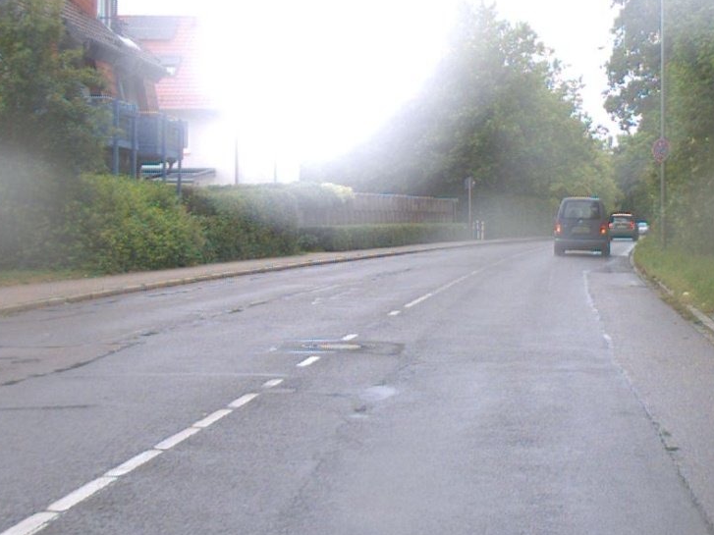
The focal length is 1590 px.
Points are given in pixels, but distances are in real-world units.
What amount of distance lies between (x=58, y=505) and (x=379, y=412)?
4103 millimetres

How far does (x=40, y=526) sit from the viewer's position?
770 cm

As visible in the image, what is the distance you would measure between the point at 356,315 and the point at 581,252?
2934 centimetres

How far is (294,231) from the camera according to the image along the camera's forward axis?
50.7m

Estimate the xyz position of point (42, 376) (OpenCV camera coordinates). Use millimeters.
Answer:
(-2849, 940, 15118)

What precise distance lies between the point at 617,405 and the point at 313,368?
340cm

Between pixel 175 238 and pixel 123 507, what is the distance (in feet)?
102

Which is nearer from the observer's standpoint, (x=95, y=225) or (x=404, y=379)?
(x=404, y=379)

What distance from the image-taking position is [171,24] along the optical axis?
73186 millimetres

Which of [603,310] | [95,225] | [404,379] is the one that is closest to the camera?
[404,379]

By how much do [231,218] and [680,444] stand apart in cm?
3519

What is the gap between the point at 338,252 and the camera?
183 feet

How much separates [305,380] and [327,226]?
137 ft

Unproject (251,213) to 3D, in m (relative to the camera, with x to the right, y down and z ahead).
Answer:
(-3.01, -1.50, 46.92)

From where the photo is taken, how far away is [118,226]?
36.2m

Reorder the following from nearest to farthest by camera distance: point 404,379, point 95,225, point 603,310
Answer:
point 404,379 → point 603,310 → point 95,225

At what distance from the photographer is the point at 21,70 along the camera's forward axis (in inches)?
1327

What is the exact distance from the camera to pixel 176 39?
7256 cm

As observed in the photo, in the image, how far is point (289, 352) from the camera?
53.6 feet

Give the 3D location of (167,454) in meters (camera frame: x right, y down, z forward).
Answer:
(-1.13, 1.07, 9.84)

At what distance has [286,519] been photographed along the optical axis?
800cm
